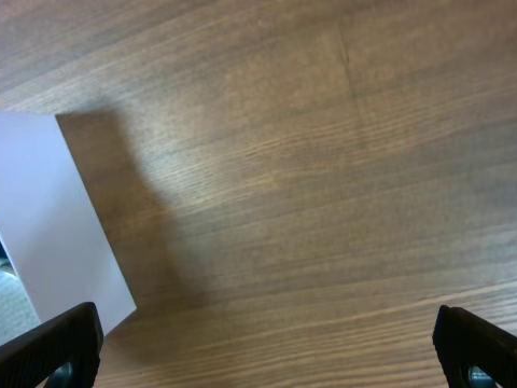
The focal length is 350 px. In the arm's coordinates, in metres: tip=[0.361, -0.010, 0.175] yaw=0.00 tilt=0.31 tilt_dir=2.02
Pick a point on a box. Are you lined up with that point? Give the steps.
Box: pixel (13, 155)
Spot straight below the gripper: (311, 202)
Error right in the image: about -0.214 m
Error up in the image: about 0.037 m
Image right, in the arm's axes = (cos(yaw), sin(yaw)) = (cos(0.00), sin(0.00)) = (1.000, 0.000)
Image up, in the arm's axes = (-sin(yaw), cos(yaw)) = (0.000, 1.000)
Move = error right * image right + error up * image up = -0.214 * (1.000, 0.000) + 0.037 * (0.000, 1.000) = (-0.214, 0.037) m
Target = tip + move = (0.361, -0.010) + (-0.214, 0.037) = (0.147, 0.027) m
Distance to move = sqrt((-0.214)^2 + 0.037^2) = 0.217 m
Lined up (within 0.02 m)? 0.217 >= 0.02, so no
